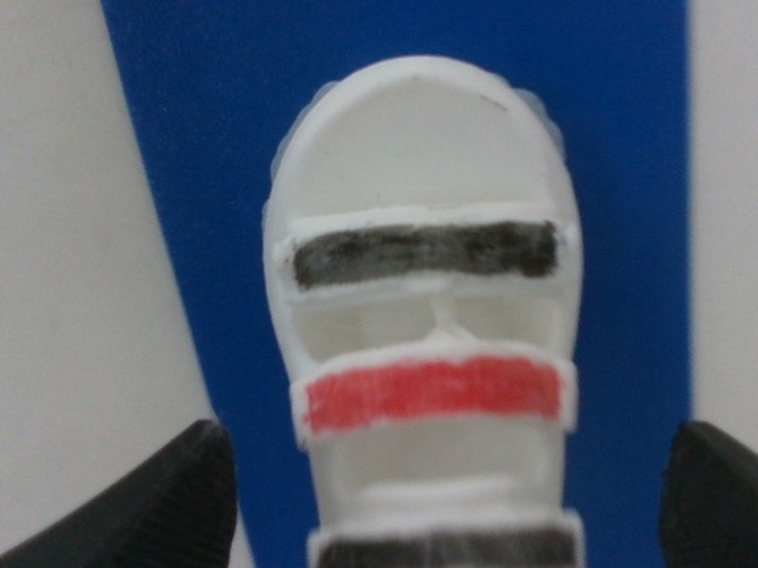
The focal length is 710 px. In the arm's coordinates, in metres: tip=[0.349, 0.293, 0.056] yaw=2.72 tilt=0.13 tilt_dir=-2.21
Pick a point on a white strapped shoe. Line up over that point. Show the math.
White strapped shoe: pixel (425, 316)
Spot straight below the gripper: (449, 472)
Error right in the image ≈ -0.004 m
Error up in the image ≈ 0.026 m
Image right, in the arm's axes = (cos(yaw), sin(yaw)) = (cos(2.72), sin(2.72)) = (-0.912, 0.409)
Image up, in the arm's axes = (-sin(yaw), cos(yaw)) = (-0.409, -0.912)
Move = error right · image right + error up · image up = -0.004 · (-0.912, 0.409) + 0.026 · (-0.409, -0.912) = (-0.007, -0.025) m
Goal = tip + move = (0.349, 0.293) + (-0.007, -0.025) = (0.342, 0.268) m
Length of the move = √((-0.007)² + (-0.025)²) = 0.026 m
Lined up before the move (within 0.02 m)? 0.026 ≥ 0.02, so no
